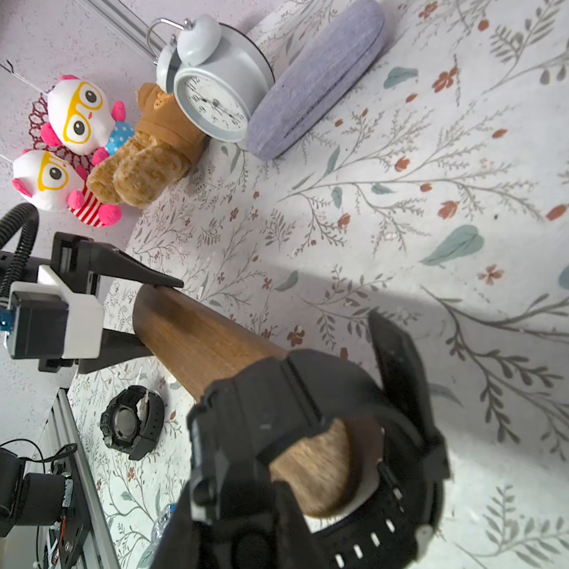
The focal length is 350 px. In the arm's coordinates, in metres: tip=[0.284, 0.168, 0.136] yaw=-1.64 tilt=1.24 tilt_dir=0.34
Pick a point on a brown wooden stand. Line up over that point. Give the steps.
Brown wooden stand: pixel (204, 348)
Where the gripper would land: (331, 513)
Gap right in the image ≈ -0.070 m
Gap up in the image ≈ 0.082 m
Image right, in the arm's axes = (cos(yaw), sin(yaw)) = (cos(-1.64), sin(-1.64)) = (-0.069, -0.998)
Image up, in the arm's axes = (-sin(yaw), cos(yaw)) = (0.998, -0.069)
Move = gap right × image right + gap up × image up = -0.070 × (-0.069, -0.998) + 0.082 × (0.998, -0.069) = (0.087, 0.064) m
Target = tip + move = (0.284, 0.168) + (0.087, 0.064) = (0.371, 0.232) m
Length of the move = √(0.087² + 0.064²) = 0.108 m
Lined up already (within 0.02 m)? 0.108 ≥ 0.02, so no
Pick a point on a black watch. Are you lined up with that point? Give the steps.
Black watch: pixel (132, 419)
Where the gripper would land: (331, 513)
Gap right in the image ≈ -0.322 m
Gap up in the image ≈ 0.114 m
Image right, in the arm's axes = (cos(yaw), sin(yaw)) = (cos(-1.64), sin(-1.64)) = (-0.069, -0.998)
Image up, in the arm's axes = (-sin(yaw), cos(yaw)) = (0.998, -0.069)
Move = gap right × image right + gap up × image up = -0.322 × (-0.069, -0.998) + 0.114 × (0.998, -0.069) = (0.136, 0.313) m
Target = tip + move = (0.284, 0.168) + (0.136, 0.313) = (0.420, 0.481) m
Length of the move = √(0.136² + 0.313²) = 0.341 m
Lined up (within 0.02 m)? 0.341 ≥ 0.02, so no
